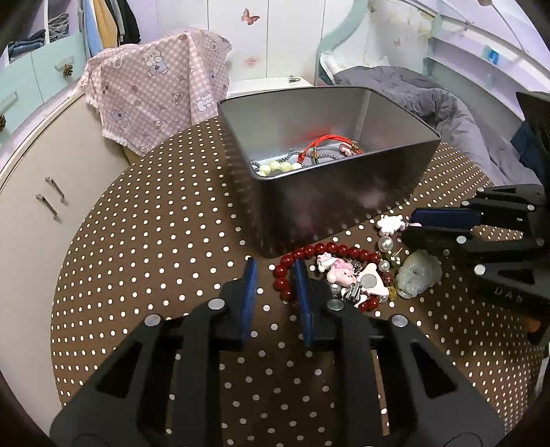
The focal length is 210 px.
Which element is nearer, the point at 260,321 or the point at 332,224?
the point at 260,321

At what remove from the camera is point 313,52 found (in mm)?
1217

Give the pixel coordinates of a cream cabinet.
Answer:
[41,193]

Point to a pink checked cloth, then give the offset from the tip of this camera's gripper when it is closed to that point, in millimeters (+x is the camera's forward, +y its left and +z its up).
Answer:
(155, 86), offset (479, 464, 518)

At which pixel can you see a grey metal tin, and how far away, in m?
[344,193], 0.111 m

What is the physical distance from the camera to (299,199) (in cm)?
10.0

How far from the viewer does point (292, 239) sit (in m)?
0.13

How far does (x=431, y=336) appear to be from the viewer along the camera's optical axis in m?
0.09

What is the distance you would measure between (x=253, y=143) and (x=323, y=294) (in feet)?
0.44

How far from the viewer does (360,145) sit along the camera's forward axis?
20.4cm

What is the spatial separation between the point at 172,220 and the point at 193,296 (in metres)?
0.06

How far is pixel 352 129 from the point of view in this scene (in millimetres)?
198

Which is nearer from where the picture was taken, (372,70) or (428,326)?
(428,326)

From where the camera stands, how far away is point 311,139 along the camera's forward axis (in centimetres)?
19.5

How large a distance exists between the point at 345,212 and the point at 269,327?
8.3 cm

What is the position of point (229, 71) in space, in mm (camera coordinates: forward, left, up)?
(1226, 327, 994)

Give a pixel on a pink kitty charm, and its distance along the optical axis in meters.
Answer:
(339, 272), 0.111 meters

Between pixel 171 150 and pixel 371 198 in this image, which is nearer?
pixel 371 198

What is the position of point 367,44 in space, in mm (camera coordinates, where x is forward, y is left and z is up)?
(1153, -718, 1317)

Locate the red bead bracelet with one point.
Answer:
(280, 284)

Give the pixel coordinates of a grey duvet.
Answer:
(447, 103)

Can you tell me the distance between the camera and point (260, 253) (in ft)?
0.44

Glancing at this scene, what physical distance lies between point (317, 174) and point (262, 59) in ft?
5.07
